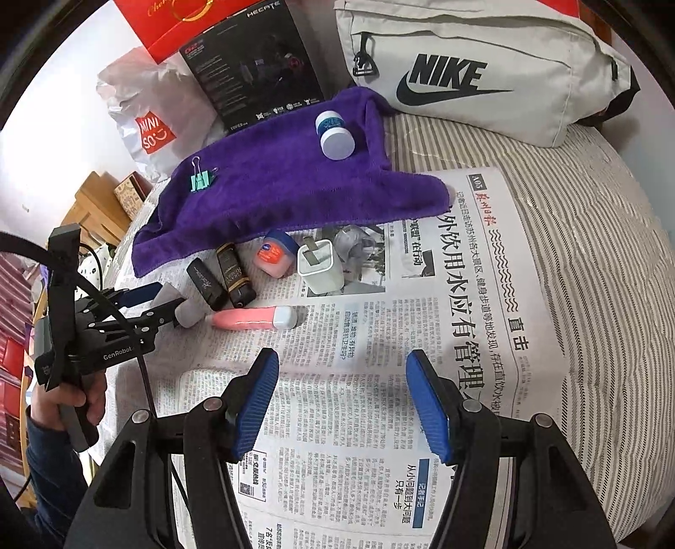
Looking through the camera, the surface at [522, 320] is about 140 mm away.
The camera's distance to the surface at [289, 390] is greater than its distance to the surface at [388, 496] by 42 mm.
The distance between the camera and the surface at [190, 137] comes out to 377 mm.
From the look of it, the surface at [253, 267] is 230 mm from the camera.
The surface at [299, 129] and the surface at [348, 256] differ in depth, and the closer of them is the surface at [348, 256].
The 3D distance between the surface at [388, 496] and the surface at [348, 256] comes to 175 mm.
